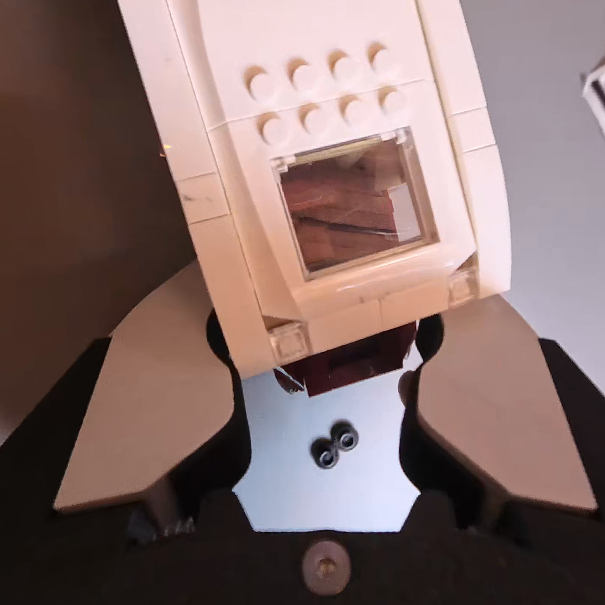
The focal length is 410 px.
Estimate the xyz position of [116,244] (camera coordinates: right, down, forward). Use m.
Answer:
(-0.071, -0.023, 0.162)

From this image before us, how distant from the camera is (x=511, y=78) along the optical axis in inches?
6.65

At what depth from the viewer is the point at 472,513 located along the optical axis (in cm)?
6.7

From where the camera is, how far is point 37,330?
162mm

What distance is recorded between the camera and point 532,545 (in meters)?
0.055

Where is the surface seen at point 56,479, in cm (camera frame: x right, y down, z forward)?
(-3.7, 2.7, 6.7)

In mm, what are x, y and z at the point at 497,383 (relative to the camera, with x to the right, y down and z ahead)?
(38, 15, 78)

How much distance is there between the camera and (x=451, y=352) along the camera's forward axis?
86mm

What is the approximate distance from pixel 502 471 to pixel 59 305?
16.0 cm

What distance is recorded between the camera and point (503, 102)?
0.170 m

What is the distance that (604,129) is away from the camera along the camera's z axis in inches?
6.87

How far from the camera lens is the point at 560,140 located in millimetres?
174

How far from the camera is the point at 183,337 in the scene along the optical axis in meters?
0.092
